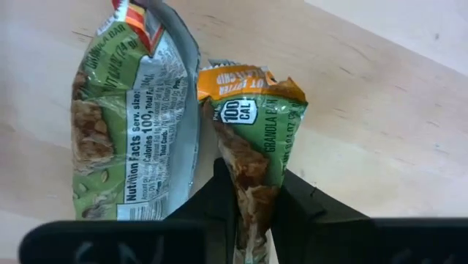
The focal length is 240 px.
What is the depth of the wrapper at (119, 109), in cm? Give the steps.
True span ≈ 4.1 cm
Endpoints: (71, 109), (197, 109)
Span in the image = 197 - 71 = 126 px
Distance = focal length * true span / span in the image = 240 * 4.1 / 126 = 7.8 cm
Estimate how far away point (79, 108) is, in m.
0.073
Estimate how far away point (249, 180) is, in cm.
7.4
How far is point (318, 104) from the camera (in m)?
0.100
